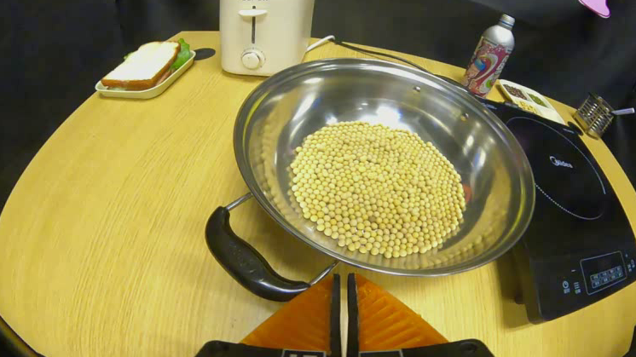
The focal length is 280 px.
1. Calculate the distance from the bean-filled steel pot at pixel [382, 164] to the spot at [272, 45]. Don't guess: give "null" if it isn't shown.
237 mm
2. Please tell me the depth of the spot at [187, 255] as seen from the camera.
192 mm
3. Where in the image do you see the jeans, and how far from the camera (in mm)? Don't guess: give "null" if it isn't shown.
null
